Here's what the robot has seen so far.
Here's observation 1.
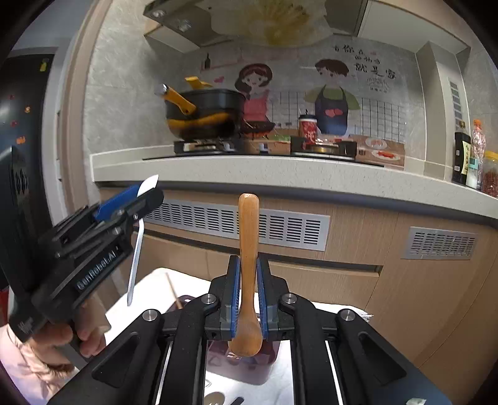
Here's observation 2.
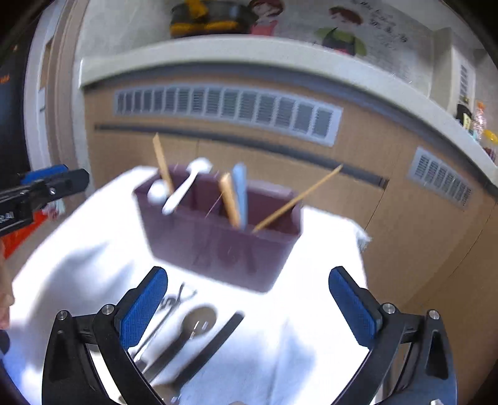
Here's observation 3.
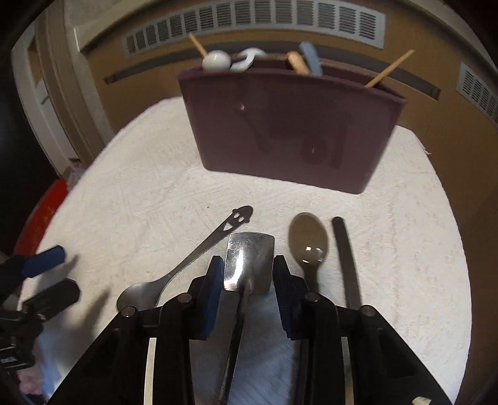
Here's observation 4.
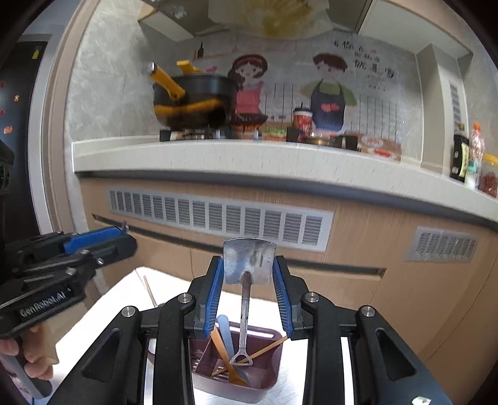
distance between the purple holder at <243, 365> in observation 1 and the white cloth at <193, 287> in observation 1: 31 cm
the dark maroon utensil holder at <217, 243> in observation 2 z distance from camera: 19 cm
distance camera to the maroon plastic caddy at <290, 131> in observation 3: 15 cm
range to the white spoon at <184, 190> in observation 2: 21 cm
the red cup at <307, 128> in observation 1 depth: 74 cm
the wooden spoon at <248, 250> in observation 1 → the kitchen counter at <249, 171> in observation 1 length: 26 cm
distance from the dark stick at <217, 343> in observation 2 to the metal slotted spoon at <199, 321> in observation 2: 3 cm
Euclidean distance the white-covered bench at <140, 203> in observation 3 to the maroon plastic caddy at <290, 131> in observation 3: 16 cm
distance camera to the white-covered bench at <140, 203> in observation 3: 18 cm
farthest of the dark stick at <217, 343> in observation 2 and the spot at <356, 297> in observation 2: the dark stick at <217, 343> in observation 2
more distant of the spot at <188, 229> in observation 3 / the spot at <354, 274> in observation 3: the spot at <188, 229> in observation 3
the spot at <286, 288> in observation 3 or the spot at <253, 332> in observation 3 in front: the spot at <286, 288> in observation 3
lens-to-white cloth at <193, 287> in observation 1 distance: 48 cm
